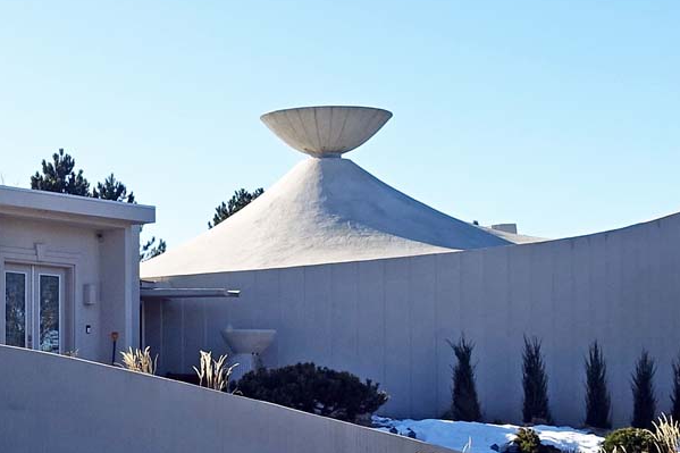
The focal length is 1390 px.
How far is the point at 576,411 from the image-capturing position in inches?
1245

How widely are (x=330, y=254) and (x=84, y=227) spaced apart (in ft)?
30.0

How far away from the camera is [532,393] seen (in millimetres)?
30719

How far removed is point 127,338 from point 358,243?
9692 mm

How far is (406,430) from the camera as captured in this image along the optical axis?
25626 millimetres

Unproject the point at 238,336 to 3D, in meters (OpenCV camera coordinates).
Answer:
(-2.17, 2.36, 29.72)

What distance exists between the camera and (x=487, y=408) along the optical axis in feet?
102

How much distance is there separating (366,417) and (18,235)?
6.97 metres

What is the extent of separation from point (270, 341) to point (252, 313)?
3.28 ft

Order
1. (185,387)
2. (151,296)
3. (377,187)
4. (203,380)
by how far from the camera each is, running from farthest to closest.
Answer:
(377,187)
(151,296)
(203,380)
(185,387)

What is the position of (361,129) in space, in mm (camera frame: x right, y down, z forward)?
(581, -2638, 38333)

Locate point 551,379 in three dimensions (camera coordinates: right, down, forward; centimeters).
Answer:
(475, 346, 3157)

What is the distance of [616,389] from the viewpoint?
106ft

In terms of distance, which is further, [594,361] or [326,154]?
[326,154]

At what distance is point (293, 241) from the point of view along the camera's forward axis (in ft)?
115

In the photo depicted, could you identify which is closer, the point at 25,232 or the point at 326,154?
the point at 25,232

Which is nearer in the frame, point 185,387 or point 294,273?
point 185,387

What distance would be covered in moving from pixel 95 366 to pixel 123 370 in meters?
0.42

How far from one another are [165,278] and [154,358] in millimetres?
2104

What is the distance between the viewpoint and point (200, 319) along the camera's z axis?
31068 millimetres

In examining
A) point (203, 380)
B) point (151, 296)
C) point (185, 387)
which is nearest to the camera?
point (185, 387)

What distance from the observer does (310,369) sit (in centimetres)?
2453

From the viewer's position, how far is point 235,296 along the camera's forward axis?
30866 millimetres
